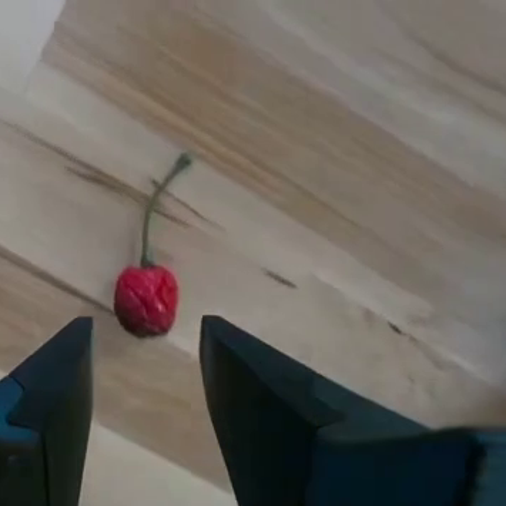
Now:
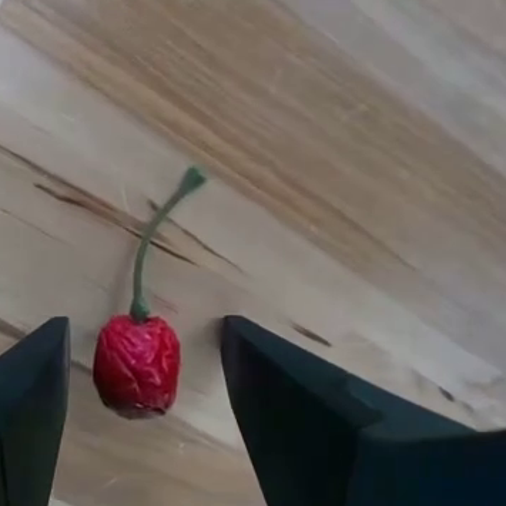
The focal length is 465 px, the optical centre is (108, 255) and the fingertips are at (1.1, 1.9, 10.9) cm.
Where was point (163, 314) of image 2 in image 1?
[164, 262]
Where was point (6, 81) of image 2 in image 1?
[50, 97]
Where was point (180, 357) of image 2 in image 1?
[178, 292]
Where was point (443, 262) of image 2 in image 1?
[376, 217]
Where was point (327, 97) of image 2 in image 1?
[279, 99]
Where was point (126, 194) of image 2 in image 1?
[133, 174]
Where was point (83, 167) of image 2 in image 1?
[102, 155]
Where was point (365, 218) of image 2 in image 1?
[313, 186]
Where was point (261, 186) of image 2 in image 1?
[235, 165]
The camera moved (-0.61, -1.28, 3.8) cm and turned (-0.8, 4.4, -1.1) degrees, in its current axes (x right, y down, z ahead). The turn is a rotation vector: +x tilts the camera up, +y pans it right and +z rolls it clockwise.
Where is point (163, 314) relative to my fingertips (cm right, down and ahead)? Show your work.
In image 1: (164, 262)
Lens distortion: small
Without the rotation = (164, 262) rotated by (0.8, -4.4, 1.1) degrees = (128, 256)
Parallax in y = 256 - 314 = -58 px
Pixels from centre = 256 - 255 = 1 px
Depth = (focal length * move down - pixels from centre * move ahead) / parallax = (465 * (-1.28) - 1 * 3.8) / (-58) = (-595.2 - 3.8) / (-58) = -599 / (-58) = 10.3 cm
Right of the camera = (x - centre x) * depth / focal length = (163 - 108) * 10.3 / 465 = 1.2 cm
Down from the camera = (y - centre y) * depth / focal length = (314 - 255) * 10.3 / 465 = 1.3 cm
Offset = (right, down, depth) - fingertips = (1.2, 1.3, 10.3) - (1.1, 1.9, 10.9) = (0.1, -0.6, -0.6) cm
Would the fingertips close on that exact spot? yes
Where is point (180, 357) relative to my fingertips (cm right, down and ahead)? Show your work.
In image 1: (178, 292)
Lens distortion: small
Without the rotation = (178, 292) rotated by (0.8, -4.4, 1.1) degrees = (141, 286)
Parallax in y = 286 - 357 = -71 px
Pixels from centre = 286 - 255 = 31 px
Depth = (focal length * move down - pixels from centre * move ahead) / parallax = (465 * (-1.28) - 31 * 3.8) / (-71) = (-595.2 - 117.8) / (-71) = -713 / (-71) = 10.0 cm
Right of the camera = (x - centre x) * depth / focal length = (180 - 108) * 10.0 / 465 = 1.5 cm
Down from the camera = (y - centre y) * depth / focal length = (357 - 255) * 10.0 / 465 = 2.2 cm
Offset = (right, down, depth) - fingertips = (1.5, 2.2, 10.0) - (1.1, 1.9, 10.9) = (0.4, 0.3, -0.9) cm
Would the fingertips close on that exact spot? yes
